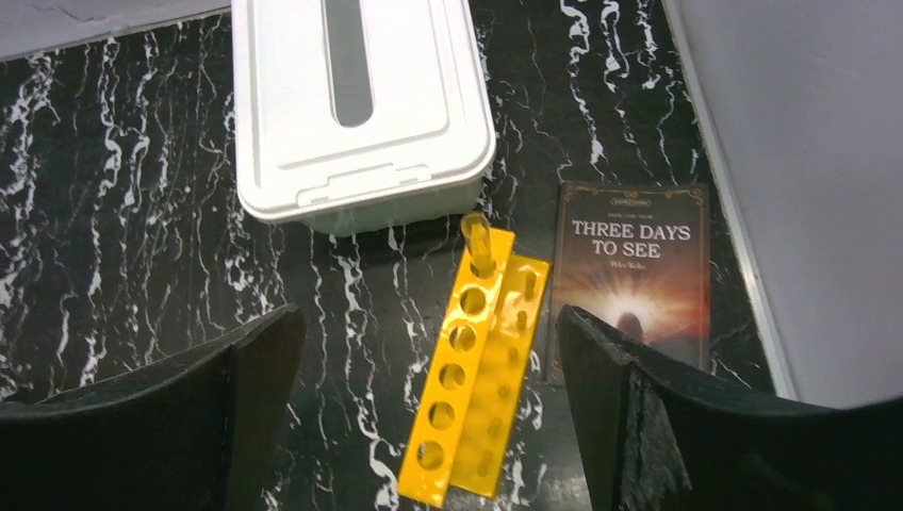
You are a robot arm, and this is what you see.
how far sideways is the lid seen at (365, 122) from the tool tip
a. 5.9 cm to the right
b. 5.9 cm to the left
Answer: b.
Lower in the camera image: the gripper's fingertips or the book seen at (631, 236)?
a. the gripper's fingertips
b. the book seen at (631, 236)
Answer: a.
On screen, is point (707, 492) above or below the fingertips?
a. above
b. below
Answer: b.
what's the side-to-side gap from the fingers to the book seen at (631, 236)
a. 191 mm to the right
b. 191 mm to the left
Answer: a.
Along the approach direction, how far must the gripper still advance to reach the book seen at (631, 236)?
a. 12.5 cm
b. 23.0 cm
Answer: b.
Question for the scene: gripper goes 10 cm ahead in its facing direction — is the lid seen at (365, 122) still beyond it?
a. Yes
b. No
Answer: a.
